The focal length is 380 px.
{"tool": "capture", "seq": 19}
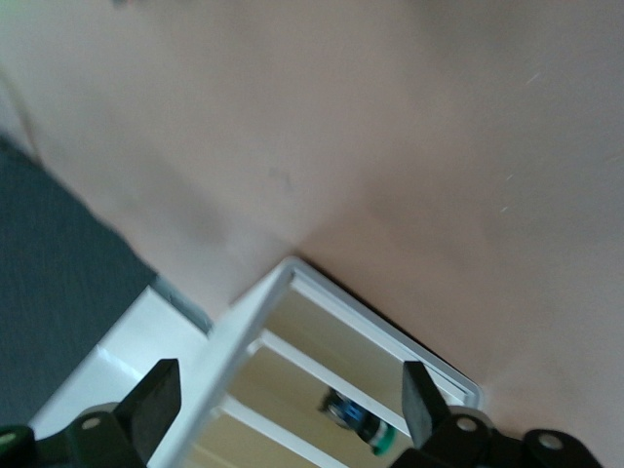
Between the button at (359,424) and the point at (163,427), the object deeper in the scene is the button at (359,424).
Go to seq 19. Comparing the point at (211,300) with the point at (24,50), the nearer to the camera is the point at (24,50).
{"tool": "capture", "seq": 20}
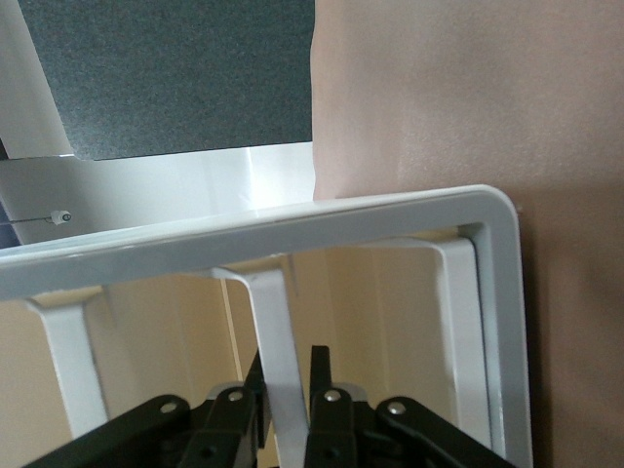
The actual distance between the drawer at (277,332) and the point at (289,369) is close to 1.4 centimeters.
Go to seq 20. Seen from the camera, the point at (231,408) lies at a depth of 11.2 centimeters.
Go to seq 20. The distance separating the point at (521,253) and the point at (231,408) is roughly 11.7 centimeters.
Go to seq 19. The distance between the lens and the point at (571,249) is 23.3 centimeters.
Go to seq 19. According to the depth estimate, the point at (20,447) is 9.4 centimeters from the camera.
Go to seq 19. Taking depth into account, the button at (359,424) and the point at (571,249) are 26.8 centimeters apart.
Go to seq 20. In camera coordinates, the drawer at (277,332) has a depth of 12.3 centimeters.
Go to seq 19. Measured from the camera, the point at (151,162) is 40.5 centimeters away.
